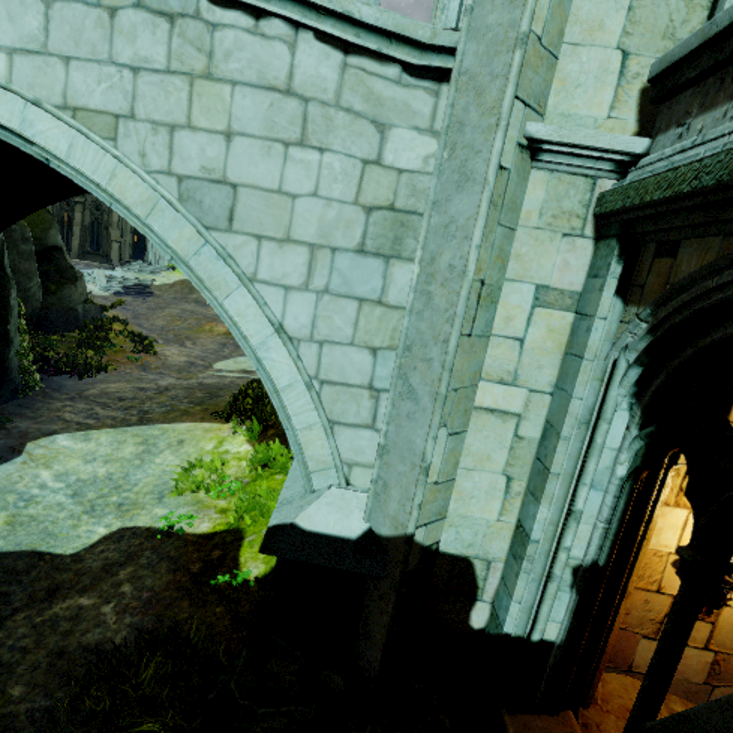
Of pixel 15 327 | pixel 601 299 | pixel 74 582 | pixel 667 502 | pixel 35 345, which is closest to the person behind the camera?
pixel 601 299

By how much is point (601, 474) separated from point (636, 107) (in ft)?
9.76

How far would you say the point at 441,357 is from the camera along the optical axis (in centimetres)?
412

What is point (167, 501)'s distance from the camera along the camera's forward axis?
775 cm

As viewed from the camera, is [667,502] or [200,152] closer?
[200,152]

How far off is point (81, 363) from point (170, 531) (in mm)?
9762

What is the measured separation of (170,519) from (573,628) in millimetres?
5586

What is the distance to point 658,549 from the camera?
4.89m

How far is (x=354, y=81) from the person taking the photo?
433cm

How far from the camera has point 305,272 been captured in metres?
4.62

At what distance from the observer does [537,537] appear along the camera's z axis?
14.6 feet

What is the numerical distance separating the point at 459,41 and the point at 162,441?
8620 millimetres

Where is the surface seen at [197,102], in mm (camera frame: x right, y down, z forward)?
(-1564, -2399, 4340)

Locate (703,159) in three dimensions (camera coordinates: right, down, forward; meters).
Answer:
(1.91, -1.18, 2.99)

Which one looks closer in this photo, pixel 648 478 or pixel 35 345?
pixel 648 478

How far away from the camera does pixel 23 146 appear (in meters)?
4.47

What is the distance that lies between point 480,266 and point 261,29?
2820 mm

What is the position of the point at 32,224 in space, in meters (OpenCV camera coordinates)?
(-11.56, -4.90, 15.70)

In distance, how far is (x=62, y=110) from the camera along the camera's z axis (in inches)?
171

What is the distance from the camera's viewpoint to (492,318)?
4.43 metres

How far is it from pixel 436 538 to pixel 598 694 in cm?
221

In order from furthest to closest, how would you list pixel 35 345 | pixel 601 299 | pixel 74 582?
pixel 35 345 → pixel 74 582 → pixel 601 299

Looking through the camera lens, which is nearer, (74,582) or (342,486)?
(342,486)
